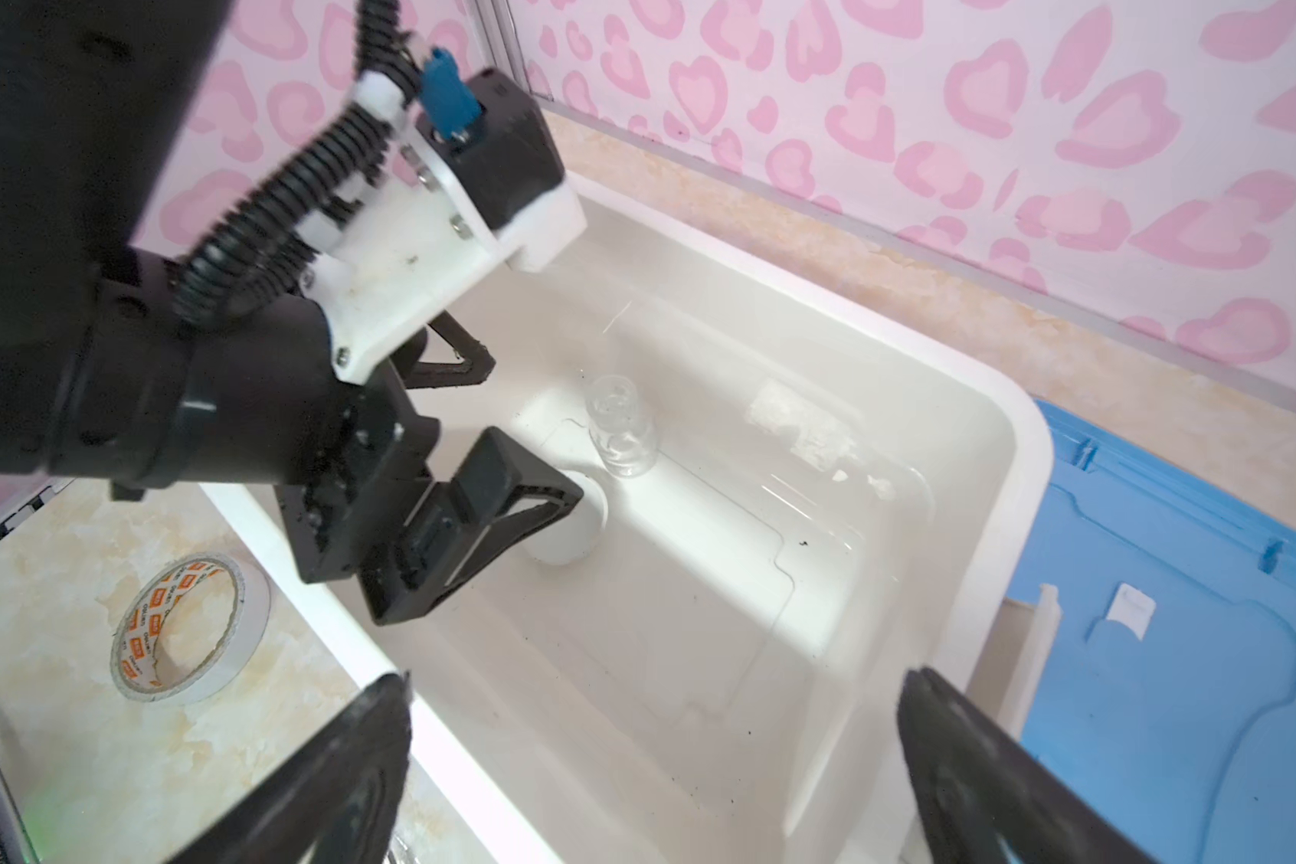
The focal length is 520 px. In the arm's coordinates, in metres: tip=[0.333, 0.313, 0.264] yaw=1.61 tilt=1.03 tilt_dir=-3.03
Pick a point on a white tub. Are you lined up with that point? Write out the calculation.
White tub: at (654, 705)
Spot straight below the gripper: (695, 736)
Error right in the picture ≈ -0.024 m
Error up in the picture ≈ 0.016 m
Picture right, in the arm's axes = (cos(yaw), sin(yaw)) = (cos(1.61), sin(1.61)) = (-0.039, 0.999)
Picture up, in the arm's axes = (-sin(yaw), cos(yaw)) = (-0.999, -0.039)
Move = error right × picture right + error up × picture up = -0.024 × (-0.039, 0.999) + 0.016 × (-0.999, -0.039) = (-0.015, -0.025) m
New position = tip + move = (0.333, 0.313) + (-0.015, -0.025) = (0.318, 0.288) m
Length of the move = √((-0.015)² + (-0.025)²) = 0.029 m
Lined up (within 0.02 m)? 0.029 ≥ 0.02, so no
